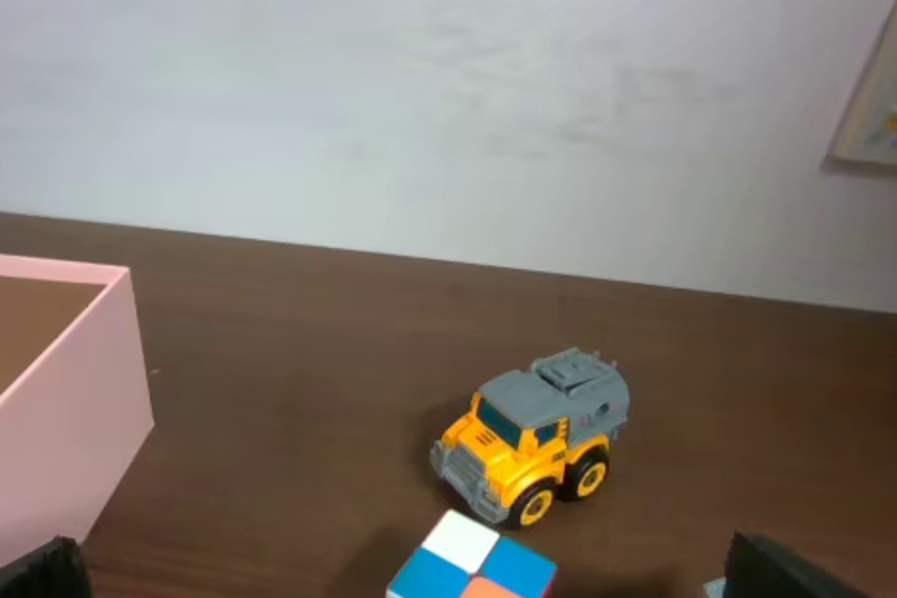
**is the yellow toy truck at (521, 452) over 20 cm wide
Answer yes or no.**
no

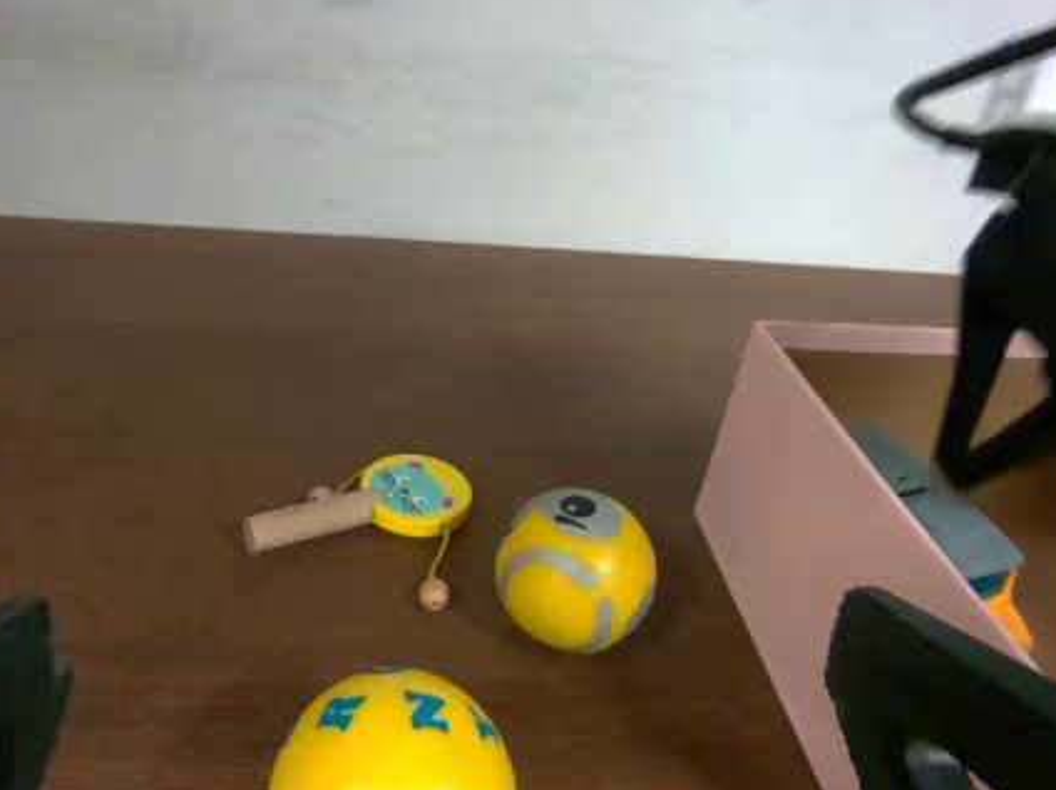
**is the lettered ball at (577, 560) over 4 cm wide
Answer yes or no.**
yes

